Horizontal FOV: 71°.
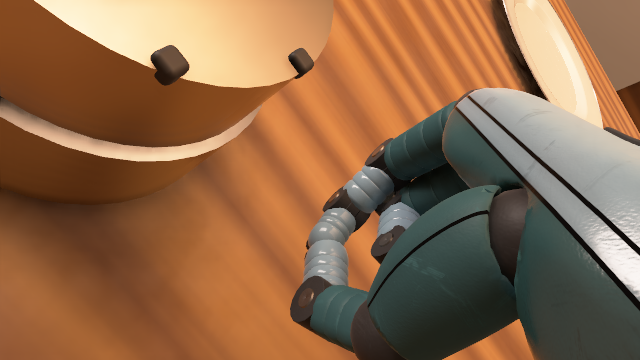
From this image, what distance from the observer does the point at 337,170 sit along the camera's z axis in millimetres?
294

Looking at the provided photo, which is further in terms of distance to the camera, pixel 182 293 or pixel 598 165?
pixel 182 293

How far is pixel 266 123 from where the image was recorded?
0.871ft

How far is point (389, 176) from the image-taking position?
0.482 ft

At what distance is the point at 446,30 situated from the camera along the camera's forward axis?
19.50 inches

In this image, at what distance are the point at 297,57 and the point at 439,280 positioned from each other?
9.1cm

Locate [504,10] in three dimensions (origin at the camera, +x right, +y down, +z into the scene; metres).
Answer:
(0.275, -0.252, 0.669)

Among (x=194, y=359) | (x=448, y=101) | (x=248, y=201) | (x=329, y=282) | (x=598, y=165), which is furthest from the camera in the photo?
(x=448, y=101)

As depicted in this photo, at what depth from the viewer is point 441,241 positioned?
8.1 centimetres

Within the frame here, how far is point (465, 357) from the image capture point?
0.319 metres

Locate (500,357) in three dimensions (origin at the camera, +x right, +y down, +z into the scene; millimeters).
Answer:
(140, 138, 349)

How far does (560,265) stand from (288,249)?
191mm

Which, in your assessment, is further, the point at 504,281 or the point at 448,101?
the point at 448,101

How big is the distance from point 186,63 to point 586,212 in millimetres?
94

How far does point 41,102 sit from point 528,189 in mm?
125

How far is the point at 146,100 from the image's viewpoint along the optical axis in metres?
0.123

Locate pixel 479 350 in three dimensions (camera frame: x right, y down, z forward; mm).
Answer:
(118, 126, 333)

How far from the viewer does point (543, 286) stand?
6.5 cm

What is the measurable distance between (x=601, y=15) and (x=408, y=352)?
5.071ft

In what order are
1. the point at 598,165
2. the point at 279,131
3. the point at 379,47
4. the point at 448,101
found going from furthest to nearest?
the point at 448,101 → the point at 379,47 → the point at 279,131 → the point at 598,165

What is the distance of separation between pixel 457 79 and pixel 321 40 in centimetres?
34.5

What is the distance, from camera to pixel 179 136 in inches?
5.90

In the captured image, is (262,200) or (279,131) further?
(279,131)
